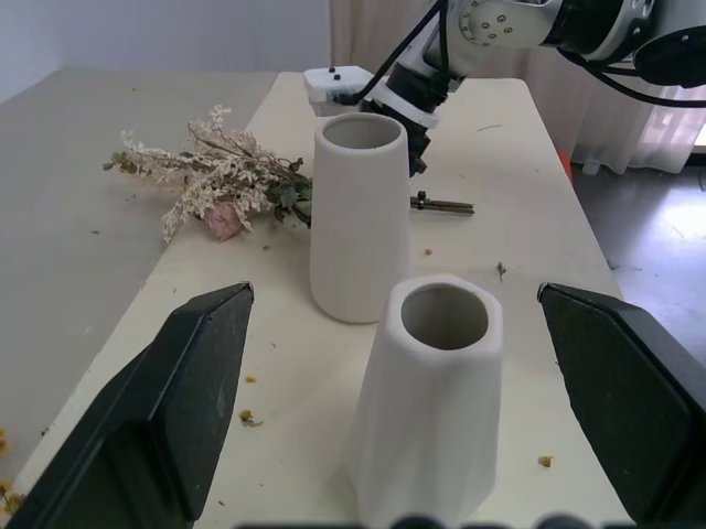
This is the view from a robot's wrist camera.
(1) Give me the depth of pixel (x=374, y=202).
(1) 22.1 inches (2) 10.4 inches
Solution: 2
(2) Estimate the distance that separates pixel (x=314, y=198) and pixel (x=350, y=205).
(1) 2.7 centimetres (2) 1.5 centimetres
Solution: 1
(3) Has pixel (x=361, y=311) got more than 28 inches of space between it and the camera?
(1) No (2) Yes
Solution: 1
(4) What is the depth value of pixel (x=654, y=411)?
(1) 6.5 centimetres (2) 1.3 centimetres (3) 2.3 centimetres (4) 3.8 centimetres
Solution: 1
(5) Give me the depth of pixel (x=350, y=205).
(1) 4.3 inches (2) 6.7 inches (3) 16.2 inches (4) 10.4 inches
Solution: 4
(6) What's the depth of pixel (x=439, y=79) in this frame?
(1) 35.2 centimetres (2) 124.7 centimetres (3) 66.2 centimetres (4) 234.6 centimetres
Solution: 1
